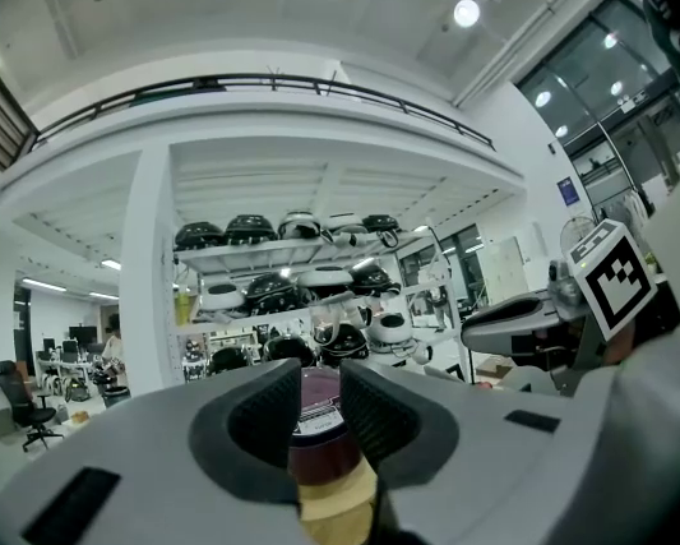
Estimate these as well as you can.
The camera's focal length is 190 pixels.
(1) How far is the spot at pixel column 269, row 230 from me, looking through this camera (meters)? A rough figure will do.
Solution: About 1.10 m.
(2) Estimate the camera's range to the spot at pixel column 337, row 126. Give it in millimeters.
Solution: About 1334 mm.
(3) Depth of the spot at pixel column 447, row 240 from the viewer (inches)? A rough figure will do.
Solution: About 203 in.
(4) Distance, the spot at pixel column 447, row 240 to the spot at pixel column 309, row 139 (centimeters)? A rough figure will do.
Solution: About 511 cm.
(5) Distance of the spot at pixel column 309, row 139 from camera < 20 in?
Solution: No.
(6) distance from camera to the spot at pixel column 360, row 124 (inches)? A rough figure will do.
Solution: About 57 in.
